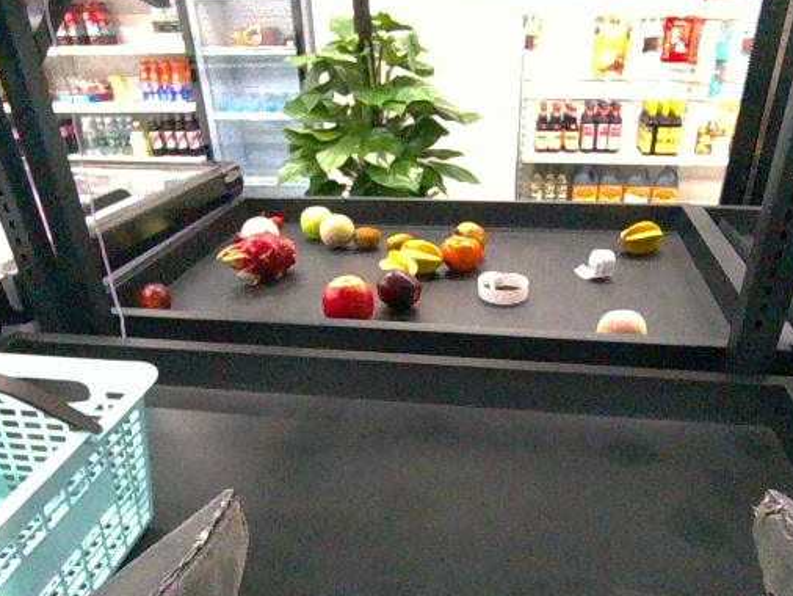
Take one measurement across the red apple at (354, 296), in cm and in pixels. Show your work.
Real size: about 8.7 cm
Opposite edges: (323, 295), (373, 298)
Apparent size = sqrt((373 - 323)^2 + (298 - 295)^2) = 50 px
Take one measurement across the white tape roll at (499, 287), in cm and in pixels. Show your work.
Real size: about 9.3 cm
Opposite edges: (478, 288), (527, 288)
Apparent size = 527 - 478 = 49 px
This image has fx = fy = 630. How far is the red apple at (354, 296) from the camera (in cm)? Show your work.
Depth = focal length * real size / apparent size = 630 * 8.7 / 50 = 109.6 cm
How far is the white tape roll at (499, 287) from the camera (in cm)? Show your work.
Depth = focal length * real size / apparent size = 630 * 9.3 / 49 = 119.6 cm
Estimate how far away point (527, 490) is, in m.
0.74
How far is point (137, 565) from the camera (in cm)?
7.6
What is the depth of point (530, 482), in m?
0.75
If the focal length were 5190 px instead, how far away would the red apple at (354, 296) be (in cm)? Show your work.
Depth = focal length * real size / apparent size = 5190 * 8.7 / 50 = 903.1 cm
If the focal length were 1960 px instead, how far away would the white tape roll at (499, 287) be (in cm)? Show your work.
Depth = focal length * real size / apparent size = 1960 * 9.3 / 49 = 372.0 cm
